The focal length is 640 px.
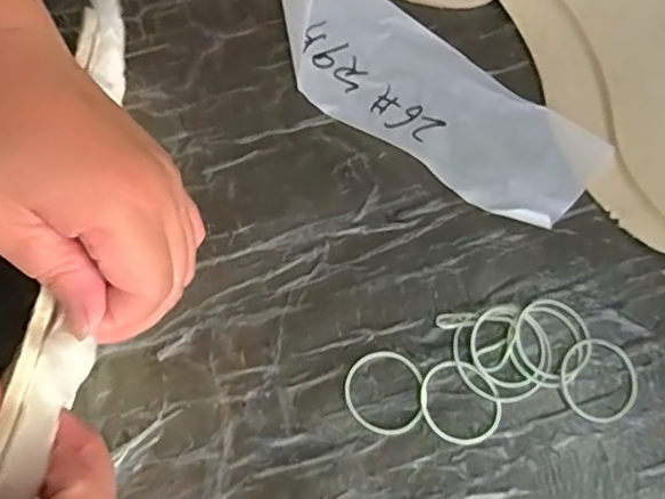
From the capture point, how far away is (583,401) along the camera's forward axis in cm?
32.3

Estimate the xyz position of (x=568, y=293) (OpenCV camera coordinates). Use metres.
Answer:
(0.128, 0.024, 0.344)

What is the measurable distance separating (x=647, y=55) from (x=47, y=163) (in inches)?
12.55

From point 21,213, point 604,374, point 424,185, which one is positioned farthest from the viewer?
point 424,185

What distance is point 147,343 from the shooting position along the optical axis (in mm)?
334

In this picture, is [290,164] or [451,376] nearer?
[451,376]

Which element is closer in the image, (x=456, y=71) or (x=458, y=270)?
(x=458, y=270)

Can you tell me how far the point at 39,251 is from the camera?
0.23m

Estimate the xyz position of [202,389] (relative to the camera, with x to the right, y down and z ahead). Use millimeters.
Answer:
(-66, 71, 326)

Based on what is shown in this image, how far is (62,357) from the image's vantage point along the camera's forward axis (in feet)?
0.79

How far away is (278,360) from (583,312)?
165 mm

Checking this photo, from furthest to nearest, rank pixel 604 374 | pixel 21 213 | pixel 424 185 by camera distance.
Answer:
pixel 424 185 > pixel 604 374 > pixel 21 213

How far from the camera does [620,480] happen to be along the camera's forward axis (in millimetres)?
311

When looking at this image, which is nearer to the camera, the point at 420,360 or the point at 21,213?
the point at 21,213

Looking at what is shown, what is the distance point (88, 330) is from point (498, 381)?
19.9 cm

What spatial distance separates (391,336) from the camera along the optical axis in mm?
338

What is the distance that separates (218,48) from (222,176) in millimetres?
89

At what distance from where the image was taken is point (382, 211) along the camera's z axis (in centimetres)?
36.2

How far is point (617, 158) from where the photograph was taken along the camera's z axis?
0.35 m

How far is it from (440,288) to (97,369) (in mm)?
183

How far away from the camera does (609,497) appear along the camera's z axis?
0.31 meters

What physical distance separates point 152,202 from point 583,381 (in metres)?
0.23

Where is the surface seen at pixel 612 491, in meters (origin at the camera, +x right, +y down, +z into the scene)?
(0.137, 0.119, 0.310)
